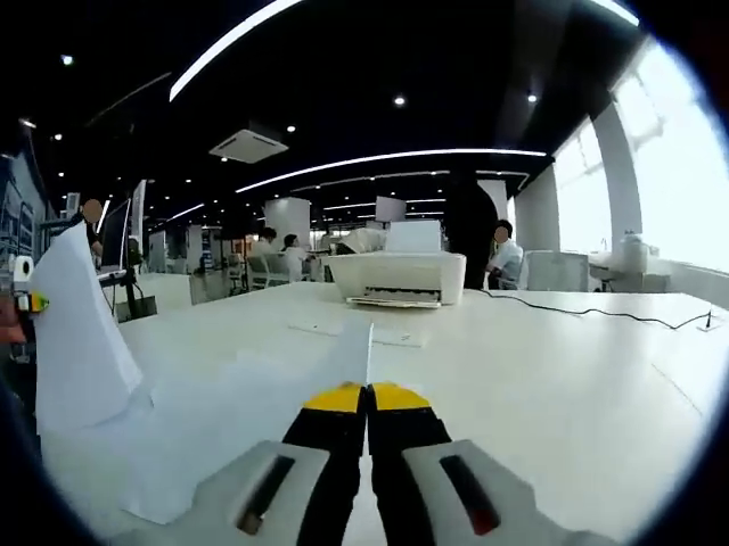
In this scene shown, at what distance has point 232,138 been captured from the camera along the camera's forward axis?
243.7 cm

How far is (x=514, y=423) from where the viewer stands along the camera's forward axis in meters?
0.17

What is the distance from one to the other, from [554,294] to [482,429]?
0.84 metres

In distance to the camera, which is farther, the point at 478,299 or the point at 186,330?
the point at 478,299

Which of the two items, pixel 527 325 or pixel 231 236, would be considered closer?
pixel 527 325

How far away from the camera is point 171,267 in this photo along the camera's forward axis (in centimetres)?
290.6

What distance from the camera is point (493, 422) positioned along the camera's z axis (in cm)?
18.2

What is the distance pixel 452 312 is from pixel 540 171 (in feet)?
17.14

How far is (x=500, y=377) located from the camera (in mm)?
266

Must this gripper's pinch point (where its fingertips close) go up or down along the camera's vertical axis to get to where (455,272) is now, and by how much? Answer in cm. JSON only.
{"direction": "up", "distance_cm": 6.7}

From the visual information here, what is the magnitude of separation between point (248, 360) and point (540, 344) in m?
0.51

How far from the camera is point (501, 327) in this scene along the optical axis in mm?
461

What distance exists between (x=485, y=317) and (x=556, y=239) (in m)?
4.26

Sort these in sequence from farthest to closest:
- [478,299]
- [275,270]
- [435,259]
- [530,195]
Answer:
[530,195] > [275,270] > [478,299] > [435,259]

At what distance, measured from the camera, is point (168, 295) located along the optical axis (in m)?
1.53

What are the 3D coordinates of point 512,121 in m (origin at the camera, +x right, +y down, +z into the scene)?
(2.263, -2.409, 2.607)

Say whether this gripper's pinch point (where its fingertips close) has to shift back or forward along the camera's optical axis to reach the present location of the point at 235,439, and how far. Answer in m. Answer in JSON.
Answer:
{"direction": "forward", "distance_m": 0.034}

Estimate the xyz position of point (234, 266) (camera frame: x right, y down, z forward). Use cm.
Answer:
(-278.9, -21.1, 455.9)

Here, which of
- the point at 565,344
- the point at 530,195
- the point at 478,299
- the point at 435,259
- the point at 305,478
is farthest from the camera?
the point at 530,195

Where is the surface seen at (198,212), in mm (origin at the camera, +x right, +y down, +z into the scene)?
(-4193, -1627, 4823)

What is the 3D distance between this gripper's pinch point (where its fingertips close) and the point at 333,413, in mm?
55

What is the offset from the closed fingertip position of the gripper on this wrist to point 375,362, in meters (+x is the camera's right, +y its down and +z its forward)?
(0.004, 0.076, 0.223)

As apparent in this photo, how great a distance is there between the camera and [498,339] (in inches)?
15.49

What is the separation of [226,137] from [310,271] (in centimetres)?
234.9

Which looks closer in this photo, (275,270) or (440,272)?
(440,272)

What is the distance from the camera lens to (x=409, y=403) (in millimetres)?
83

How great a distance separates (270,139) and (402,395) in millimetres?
3534
